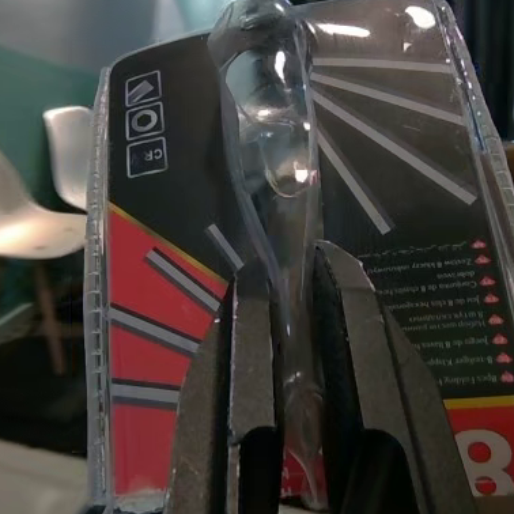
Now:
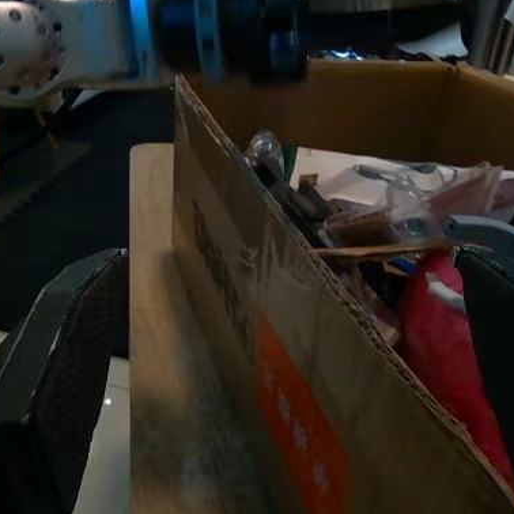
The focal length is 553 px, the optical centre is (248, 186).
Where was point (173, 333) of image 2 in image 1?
hidden
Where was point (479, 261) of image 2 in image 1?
on the gripper
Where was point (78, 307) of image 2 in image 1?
on the gripper
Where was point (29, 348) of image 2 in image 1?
on the gripper
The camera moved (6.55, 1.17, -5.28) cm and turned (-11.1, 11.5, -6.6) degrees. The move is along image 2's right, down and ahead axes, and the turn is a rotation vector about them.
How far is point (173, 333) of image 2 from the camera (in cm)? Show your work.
Same point in image 1: hidden, so can't triangulate
Depth by eye ≈ 41.4 cm
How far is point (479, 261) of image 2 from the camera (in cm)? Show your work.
Same point in image 1: it moves with the camera, so can't triangulate
Depth by eye ≈ 10.0 cm
